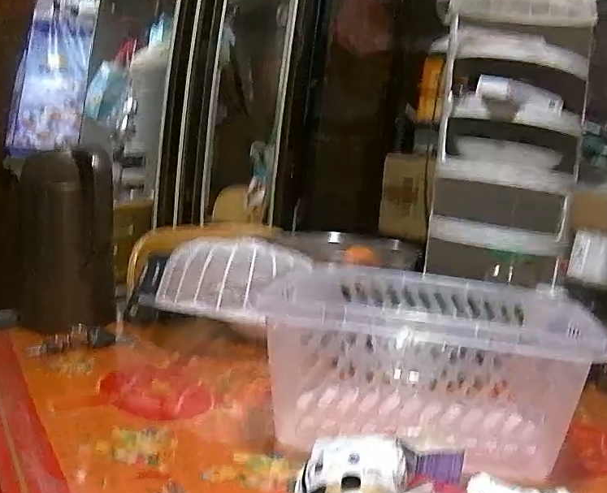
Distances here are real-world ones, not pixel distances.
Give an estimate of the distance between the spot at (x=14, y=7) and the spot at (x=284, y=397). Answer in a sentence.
The real-world distance between the spot at (x=14, y=7) and the spot at (x=284, y=397) is approximately 110.9 centimeters.
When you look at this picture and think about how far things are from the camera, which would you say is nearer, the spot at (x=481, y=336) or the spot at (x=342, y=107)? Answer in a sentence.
Depth-wise, of the spot at (x=481, y=336) and the spot at (x=342, y=107), the nearer is the spot at (x=481, y=336).
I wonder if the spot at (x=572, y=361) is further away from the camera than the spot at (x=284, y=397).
No
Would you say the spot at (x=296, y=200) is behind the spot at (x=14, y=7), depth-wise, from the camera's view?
Yes
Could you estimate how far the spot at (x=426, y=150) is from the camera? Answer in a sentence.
Along the camera's viewing axis, the spot at (x=426, y=150) is 172.0 centimeters out.
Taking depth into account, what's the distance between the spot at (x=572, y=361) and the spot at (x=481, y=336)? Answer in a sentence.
The Euclidean distance from the spot at (x=572, y=361) to the spot at (x=481, y=336) measures 7.1 centimeters.
